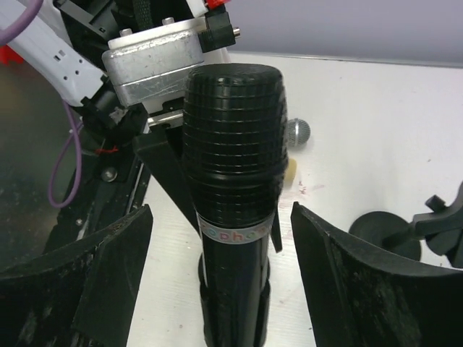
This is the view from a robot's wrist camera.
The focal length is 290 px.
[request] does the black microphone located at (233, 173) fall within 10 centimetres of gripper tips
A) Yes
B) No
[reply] A
